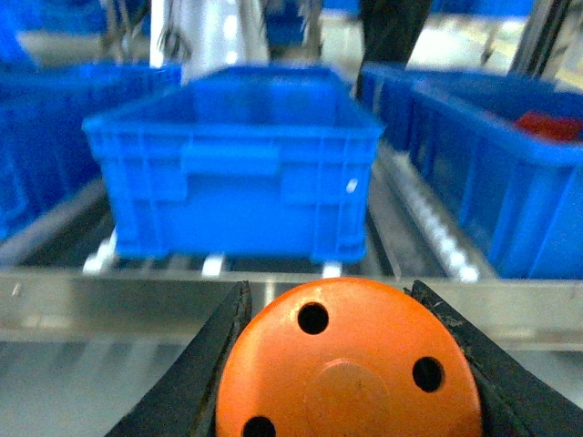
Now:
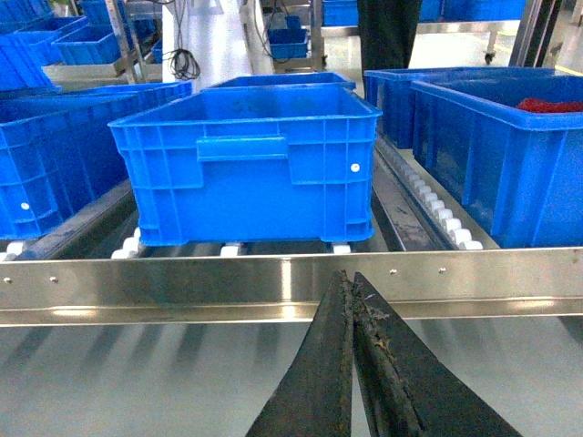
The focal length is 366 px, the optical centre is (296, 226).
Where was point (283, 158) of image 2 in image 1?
[275, 176]
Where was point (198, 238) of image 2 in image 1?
[179, 251]
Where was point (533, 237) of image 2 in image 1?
[532, 266]
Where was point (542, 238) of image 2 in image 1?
[541, 268]
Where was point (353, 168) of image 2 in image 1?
[349, 189]
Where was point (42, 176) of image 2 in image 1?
[10, 169]
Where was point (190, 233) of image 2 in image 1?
[171, 246]
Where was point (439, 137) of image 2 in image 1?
[437, 149]
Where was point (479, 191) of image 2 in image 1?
[478, 211]
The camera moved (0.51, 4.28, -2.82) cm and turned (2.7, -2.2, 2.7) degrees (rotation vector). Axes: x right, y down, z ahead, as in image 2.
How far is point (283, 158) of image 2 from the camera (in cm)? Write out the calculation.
Match in image 1: (275, 176)
Lens distortion: small
With the camera's turn undone = (275, 176) rotated by (-2.7, 2.2, -2.7) degrees = (287, 194)
Shift in y = 194 - 158 = 36 px
Pixels from centre = 194 - 226 = -32 px
Depth = (focal length * move down - pixels from centre * move ahead) / shift = (366 * 4.28 - (-32) * (-2.82)) / 36 = (1566.48 - 90.24) / 36 = 1476.24 / 36 = 41.0 cm
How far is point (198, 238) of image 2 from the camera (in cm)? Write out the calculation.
Match in image 1: (179, 251)
Lens distortion: small
With the camera's turn undone = (179, 251) rotated by (-2.7, 2.2, -2.7) degrees = (195, 273)
Shift in y = 273 - 238 = 35 px
Pixels from centre = 273 - 226 = 47 px
Depth = (focal length * move down - pixels from centre * move ahead) / shift = (366 * 4.28 - 47 * (-2.82)) / 35 = (1566.48 - (-132.54)) / 35 = 1699.02 / 35 = 48.5 cm
